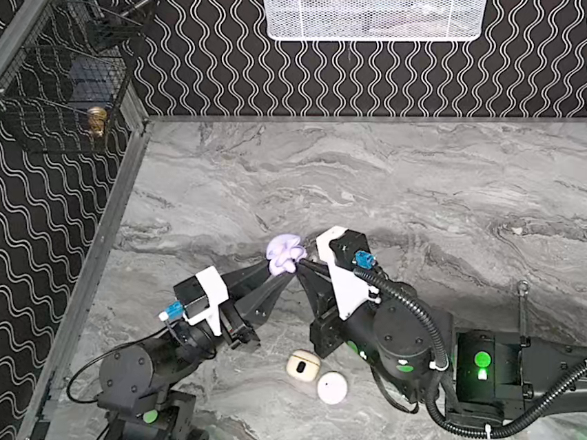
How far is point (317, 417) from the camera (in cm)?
82.2
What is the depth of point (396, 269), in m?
0.983
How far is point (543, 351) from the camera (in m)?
0.487
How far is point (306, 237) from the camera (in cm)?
102.5
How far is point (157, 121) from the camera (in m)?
1.244
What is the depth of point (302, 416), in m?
0.823
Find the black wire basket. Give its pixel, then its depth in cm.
(66, 86), 97.7 cm
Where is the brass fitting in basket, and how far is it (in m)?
(96, 114), 0.833 m
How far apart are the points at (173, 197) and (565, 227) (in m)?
0.813
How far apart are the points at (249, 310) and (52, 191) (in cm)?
55.4
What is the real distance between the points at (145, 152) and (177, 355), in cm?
69.5
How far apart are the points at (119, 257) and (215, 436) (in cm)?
39.8
